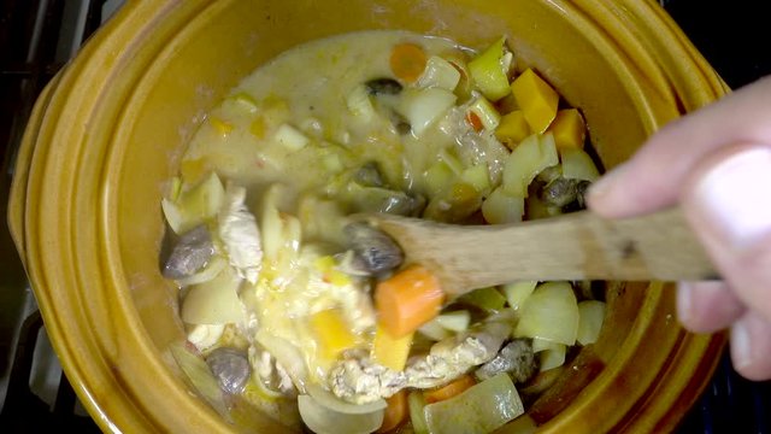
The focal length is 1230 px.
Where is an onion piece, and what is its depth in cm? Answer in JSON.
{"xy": [340, 403], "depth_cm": 50.1}
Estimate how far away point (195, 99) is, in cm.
52.3
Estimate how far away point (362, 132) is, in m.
0.546
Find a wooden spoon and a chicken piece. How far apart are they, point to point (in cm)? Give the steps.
Wooden spoon: pixel (551, 250), depth ≈ 40.9 cm
Chicken piece: pixel (418, 369), depth ≈ 50.1 cm
Offset in the image plane ≈ 6.6 cm
Depth offset = 50.1 − 40.9 = 9.2 cm
Total distance = √(offset in the image plane² + depth offset²) = √(6.6² + 9.2²) = 11.3 cm
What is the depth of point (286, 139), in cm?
53.5
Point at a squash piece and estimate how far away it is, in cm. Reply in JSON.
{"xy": [535, 100], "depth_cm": 52.7}
